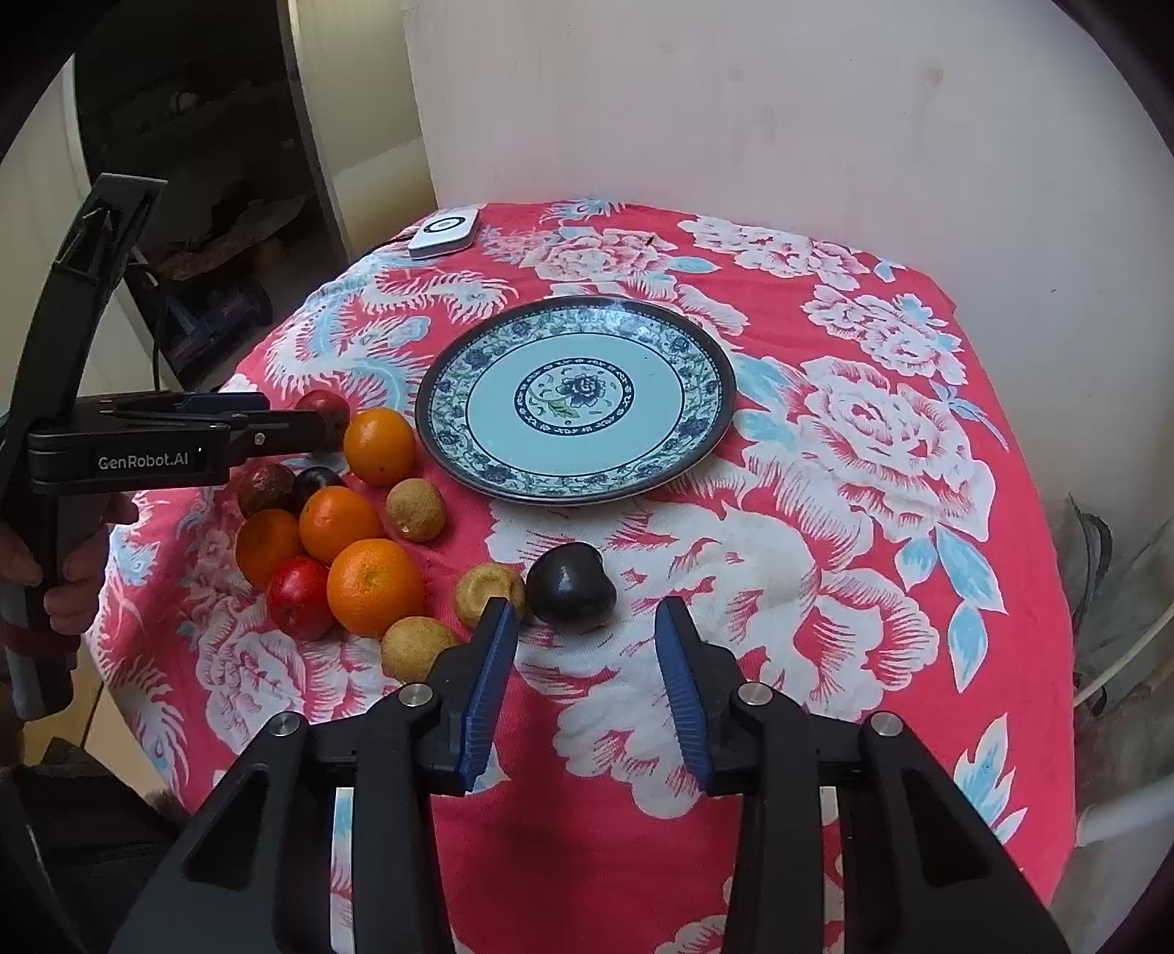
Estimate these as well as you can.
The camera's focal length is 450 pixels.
Q: Give me the width of the small dark round fruit at (569, 588), please.
A: 25 millimetres
Q: dist the small dark round fruit at (569, 588) to the patterned plate at (585, 398)?
(1) 105 millimetres
(2) 227 millimetres
(3) 492 millimetres
A: (1) 105 millimetres
Q: what is distance of the small dark round fruit at (569, 588) to the camera
(1) 78 millimetres
(2) 132 millimetres
(3) 46 millimetres
(4) 222 millimetres
A: (2) 132 millimetres
